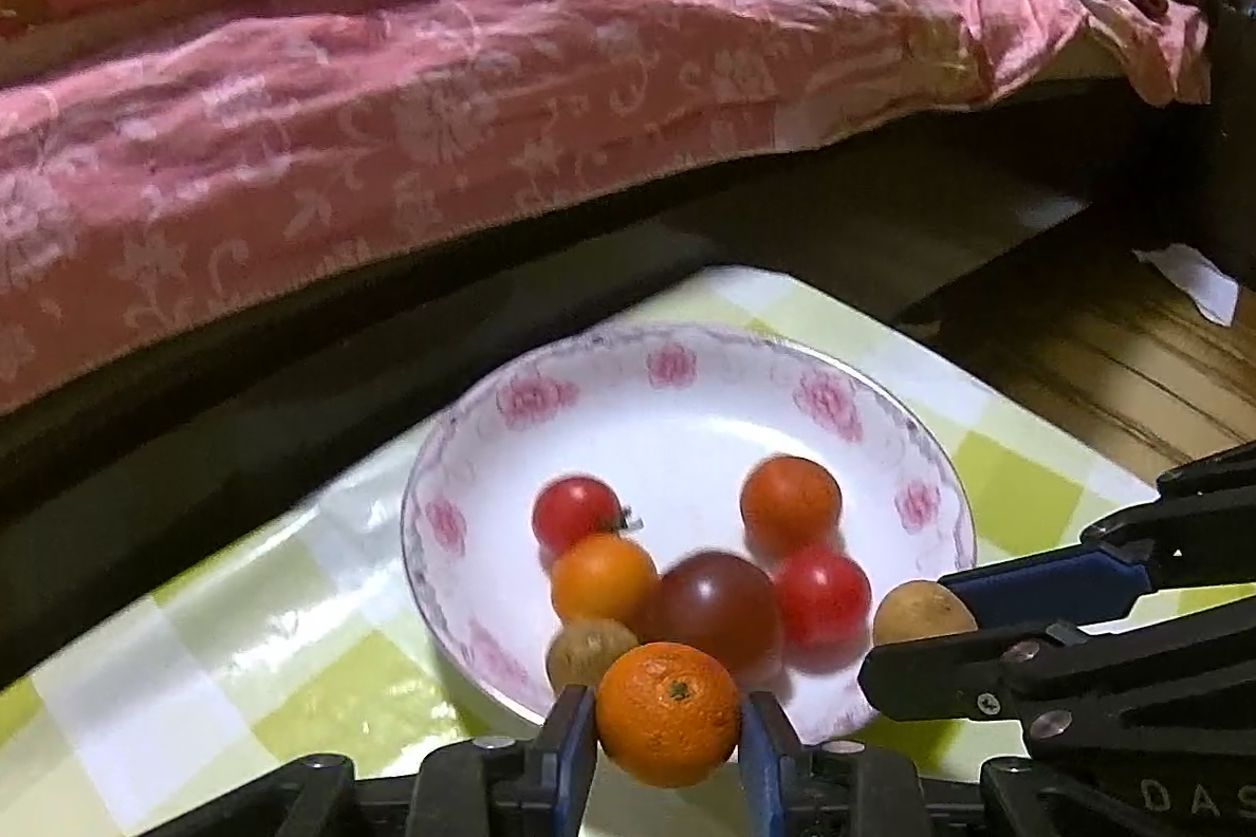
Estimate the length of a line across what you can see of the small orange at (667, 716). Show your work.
Real span: about 2.7 cm
Edges: (660, 787), (675, 644)
Span in the image = sqrt((675 - 660)^2 + (787 - 644)^2) = 144 px
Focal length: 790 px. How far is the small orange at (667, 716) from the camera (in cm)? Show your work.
Depth = focal length * real span / span in the image = 790 * 2.7 / 144 = 14.8 cm
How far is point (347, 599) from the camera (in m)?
0.25
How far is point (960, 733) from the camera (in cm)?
22.6
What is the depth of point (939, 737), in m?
0.23
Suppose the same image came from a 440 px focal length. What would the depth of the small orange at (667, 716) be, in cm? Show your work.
Depth = focal length * real span / span in the image = 440 * 2.7 / 144 = 8.2 cm
